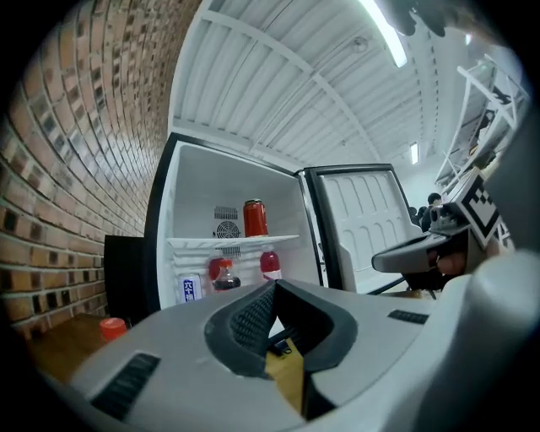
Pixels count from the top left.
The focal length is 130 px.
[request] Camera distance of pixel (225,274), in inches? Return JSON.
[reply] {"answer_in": 10.1}
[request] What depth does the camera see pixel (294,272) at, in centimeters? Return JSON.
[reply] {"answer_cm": 40.7}
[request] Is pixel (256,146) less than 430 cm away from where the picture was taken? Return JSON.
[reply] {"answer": true}
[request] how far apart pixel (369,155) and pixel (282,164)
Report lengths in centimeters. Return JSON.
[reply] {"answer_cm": 229.7}
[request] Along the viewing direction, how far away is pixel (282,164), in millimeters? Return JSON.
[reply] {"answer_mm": 2379}
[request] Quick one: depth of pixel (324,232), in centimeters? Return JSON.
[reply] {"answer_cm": 35.0}
